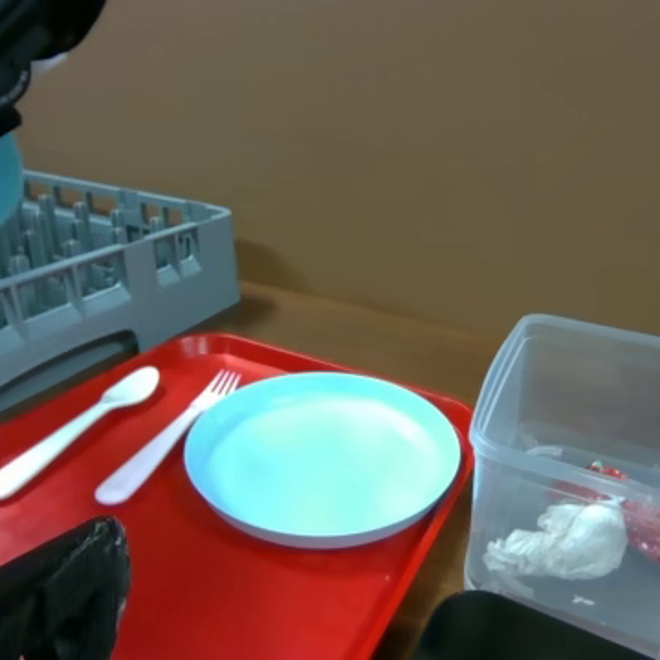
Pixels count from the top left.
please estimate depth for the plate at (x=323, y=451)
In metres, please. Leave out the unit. 0.422
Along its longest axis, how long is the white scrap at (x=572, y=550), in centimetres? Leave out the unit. 6.5
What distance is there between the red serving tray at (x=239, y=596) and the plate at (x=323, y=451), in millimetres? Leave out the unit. 128
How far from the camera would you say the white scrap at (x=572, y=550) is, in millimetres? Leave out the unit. 280
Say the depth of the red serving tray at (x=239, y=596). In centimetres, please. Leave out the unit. 30.8
